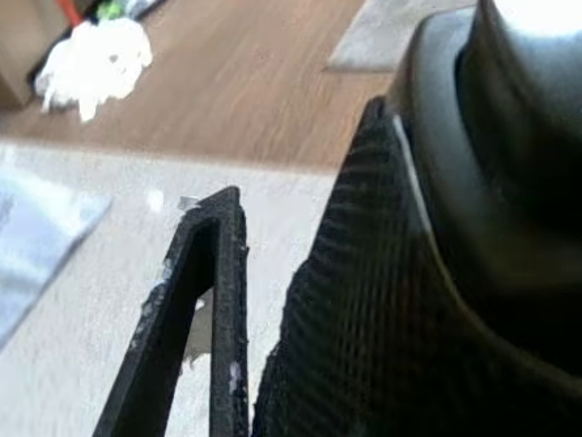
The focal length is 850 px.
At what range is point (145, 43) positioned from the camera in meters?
2.53

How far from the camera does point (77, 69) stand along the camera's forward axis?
2.46m

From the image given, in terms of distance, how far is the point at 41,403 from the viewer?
48.7 centimetres

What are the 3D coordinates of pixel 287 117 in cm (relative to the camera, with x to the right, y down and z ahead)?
(-1.0, -24.2, 204.3)

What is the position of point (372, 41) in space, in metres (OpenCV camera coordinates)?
(0.202, -0.442, 2.146)

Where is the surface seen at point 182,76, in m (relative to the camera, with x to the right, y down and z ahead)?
(-0.303, -0.394, 2.361)

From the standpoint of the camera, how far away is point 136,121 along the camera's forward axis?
227.9 cm

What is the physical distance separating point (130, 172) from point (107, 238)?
0.07 meters

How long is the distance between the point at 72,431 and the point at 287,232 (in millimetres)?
171

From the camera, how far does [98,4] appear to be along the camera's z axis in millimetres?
2748

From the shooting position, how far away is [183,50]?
8.079 ft

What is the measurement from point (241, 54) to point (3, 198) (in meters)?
1.74

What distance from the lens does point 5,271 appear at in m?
0.59

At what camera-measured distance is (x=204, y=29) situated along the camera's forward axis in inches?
98.66

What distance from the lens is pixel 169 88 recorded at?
2.34 metres

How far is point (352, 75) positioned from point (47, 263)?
1562 millimetres
